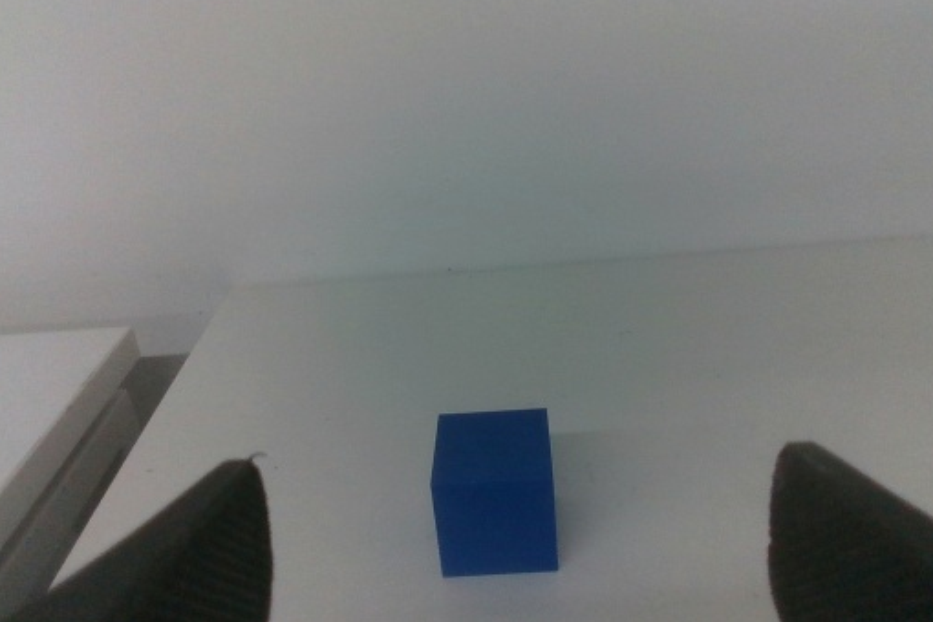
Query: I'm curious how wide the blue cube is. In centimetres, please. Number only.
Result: 4.9
